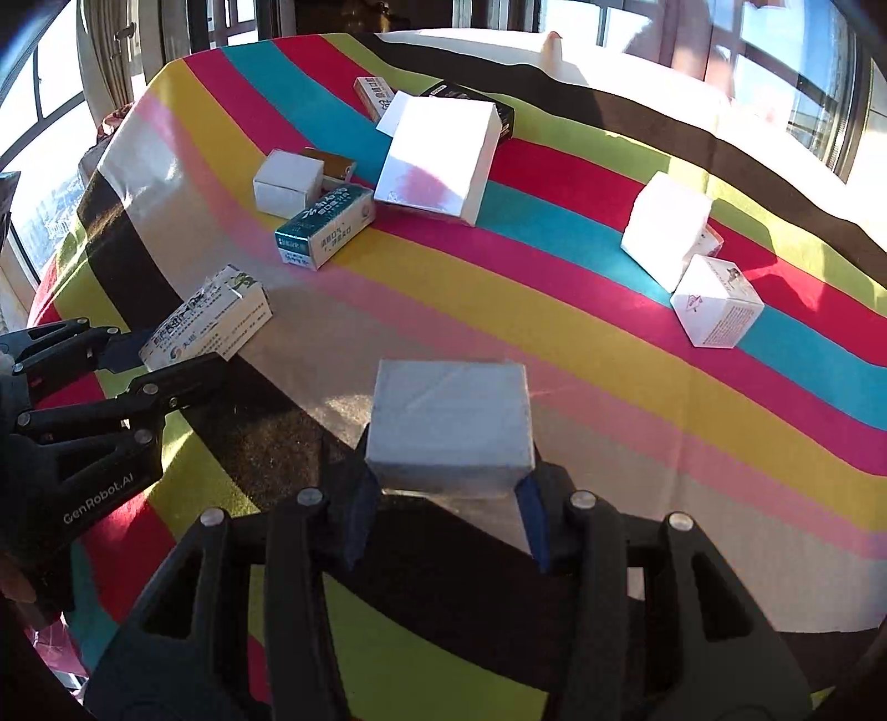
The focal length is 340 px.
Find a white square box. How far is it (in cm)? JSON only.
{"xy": [450, 429], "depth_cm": 8.8}
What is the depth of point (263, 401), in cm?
13.4
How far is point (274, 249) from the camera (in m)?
0.206
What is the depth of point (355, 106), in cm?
26.6
